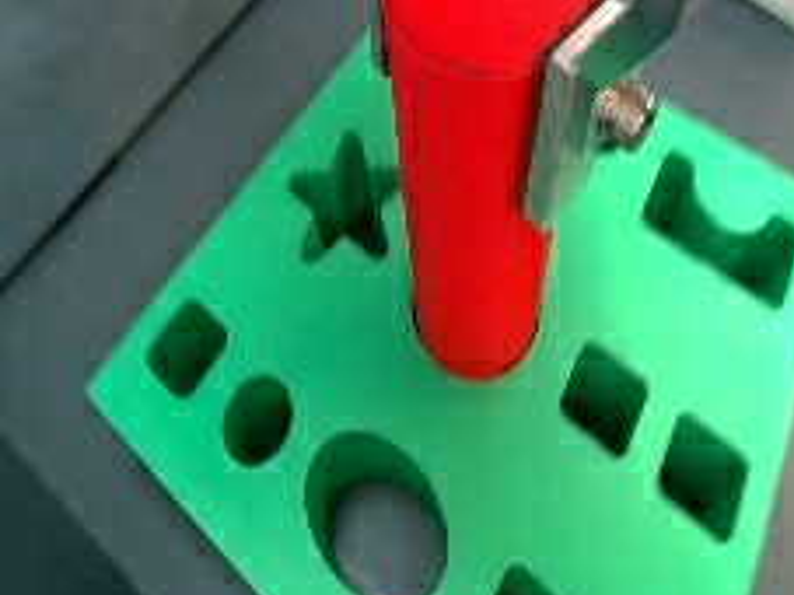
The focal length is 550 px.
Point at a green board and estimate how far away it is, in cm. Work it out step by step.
Pixel: (620, 484)
Edge pixels: (155, 303), (780, 456)
Span in the image = sqrt((780 - 155)**2 + (456 - 303)**2) = 643 px
Real span ~ 24.6 cm
Distance from the camera = focal length * real span / span in the image = 550 * 24.6 / 643 = 21.0 cm
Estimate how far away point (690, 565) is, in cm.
18.2
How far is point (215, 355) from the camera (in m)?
0.247
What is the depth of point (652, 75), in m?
0.344
